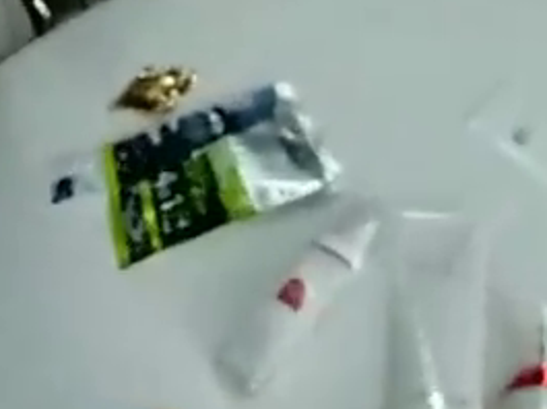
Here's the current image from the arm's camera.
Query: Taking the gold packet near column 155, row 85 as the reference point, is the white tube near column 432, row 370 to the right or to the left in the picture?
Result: right
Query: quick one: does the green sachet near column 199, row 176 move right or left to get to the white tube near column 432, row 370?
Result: right
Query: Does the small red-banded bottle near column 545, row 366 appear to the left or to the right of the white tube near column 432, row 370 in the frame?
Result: right
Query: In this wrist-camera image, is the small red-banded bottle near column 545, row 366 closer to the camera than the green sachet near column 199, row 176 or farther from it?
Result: closer
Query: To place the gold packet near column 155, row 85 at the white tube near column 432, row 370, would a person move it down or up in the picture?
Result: down
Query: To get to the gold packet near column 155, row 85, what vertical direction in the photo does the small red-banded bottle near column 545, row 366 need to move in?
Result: up
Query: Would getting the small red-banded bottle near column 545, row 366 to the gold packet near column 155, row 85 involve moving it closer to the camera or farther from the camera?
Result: farther
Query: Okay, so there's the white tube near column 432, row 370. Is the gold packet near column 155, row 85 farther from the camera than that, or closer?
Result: farther
